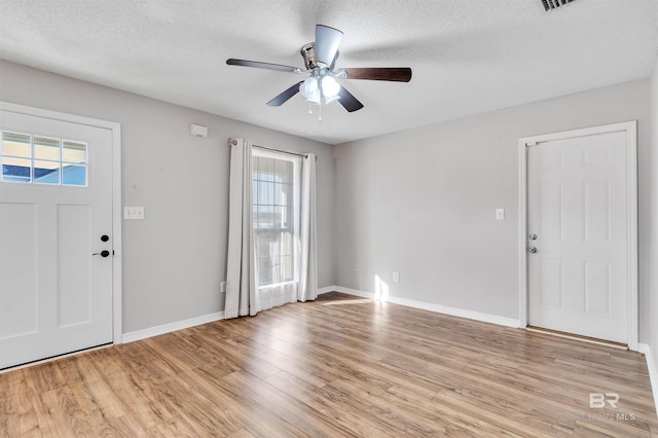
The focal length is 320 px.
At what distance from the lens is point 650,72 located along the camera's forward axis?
8.84ft

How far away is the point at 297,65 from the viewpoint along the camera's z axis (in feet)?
8.53

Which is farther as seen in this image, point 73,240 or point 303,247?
point 303,247

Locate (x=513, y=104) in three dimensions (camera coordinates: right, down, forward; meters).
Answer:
(2.01, -1.25, 3.47)

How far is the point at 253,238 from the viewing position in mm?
4035

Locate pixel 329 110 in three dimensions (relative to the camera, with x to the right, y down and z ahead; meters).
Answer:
(0.01, -1.24, 3.66)

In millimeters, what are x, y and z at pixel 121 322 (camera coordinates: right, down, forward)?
(-2002, 998, 3082)

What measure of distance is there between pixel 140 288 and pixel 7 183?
1.36 m

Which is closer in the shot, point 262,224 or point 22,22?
point 22,22

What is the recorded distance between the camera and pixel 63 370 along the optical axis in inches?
99.6

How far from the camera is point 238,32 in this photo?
214 centimetres

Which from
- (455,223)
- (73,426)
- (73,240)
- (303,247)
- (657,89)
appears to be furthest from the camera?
(303,247)

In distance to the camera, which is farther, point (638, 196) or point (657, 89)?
point (638, 196)

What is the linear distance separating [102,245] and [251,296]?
1.68 meters

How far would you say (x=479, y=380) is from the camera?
2.36m

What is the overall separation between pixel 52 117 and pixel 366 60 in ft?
8.84

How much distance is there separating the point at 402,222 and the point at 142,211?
320 centimetres

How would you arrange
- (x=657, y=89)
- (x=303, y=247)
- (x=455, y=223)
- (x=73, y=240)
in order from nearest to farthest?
(x=657, y=89)
(x=73, y=240)
(x=455, y=223)
(x=303, y=247)

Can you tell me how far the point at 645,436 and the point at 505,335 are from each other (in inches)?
59.7

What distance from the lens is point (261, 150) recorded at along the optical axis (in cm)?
433

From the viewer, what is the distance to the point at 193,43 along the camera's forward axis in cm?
229

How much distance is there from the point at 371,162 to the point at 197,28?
10.4ft

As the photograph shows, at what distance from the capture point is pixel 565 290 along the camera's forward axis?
3262 mm
